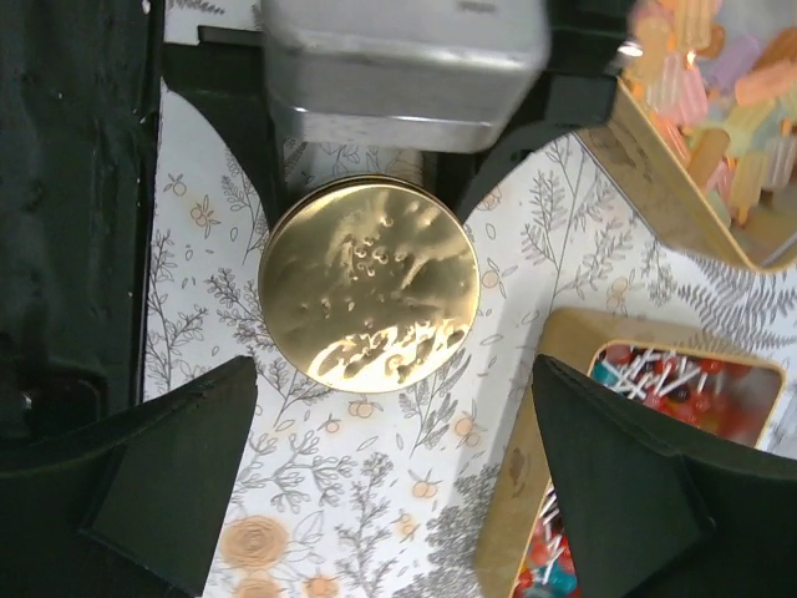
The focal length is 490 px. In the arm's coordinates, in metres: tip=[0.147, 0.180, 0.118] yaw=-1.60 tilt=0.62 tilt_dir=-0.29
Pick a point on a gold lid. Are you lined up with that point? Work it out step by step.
Gold lid: pixel (369, 277)
Going straight down, the gripper lands at: (378, 327)
Offset right in the picture ≈ -0.003 m
Offset up in the picture ≈ 0.020 m
Picture right, in the arm's axes = (cos(yaw), sin(yaw)) = (cos(-1.60), sin(-1.60)) = (-0.029, -1.000)
Picture up, in the arm's axes = (-sin(yaw), cos(yaw)) = (1.000, -0.029)
Move = offset right × picture right + offset up × picture up = -0.003 × (-0.029, -1.000) + 0.020 × (1.000, -0.029) = (0.020, 0.002) m
Goal = tip + move = (0.147, 0.180) + (0.020, 0.002) = (0.167, 0.182) m
Length of the move = √(0.020² + 0.002²) = 0.02010 m
Lined up (within 0.02 m)? 0.02010 ≥ 0.02, so no
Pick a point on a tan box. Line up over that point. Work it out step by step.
Tan box: pixel (577, 335)
Going straight down, the gripper lands at: (378, 327)
Offset right in the picture ≈ 0.105 m
Offset up in the picture ≈ -0.023 m
Picture right, in the arm's axes = (cos(yaw), sin(yaw)) = (cos(-1.60), sin(-1.60)) = (-0.029, -1.000)
Picture up, in the arm's axes = (-sin(yaw), cos(yaw)) = (1.000, -0.029)
Move = offset right × picture right + offset up × picture up = 0.105 × (-0.029, -1.000) + (-0.023) × (1.000, -0.029) = (-0.026, -0.104) m
Goal = tip + move = (0.147, 0.180) + (-0.026, -0.104) = (0.121, 0.076) m
Length of the move = √((-0.026)² + (-0.104)²) = 0.107 m
Already lined up (within 0.02 m)? 0.107 ≥ 0.02, so no
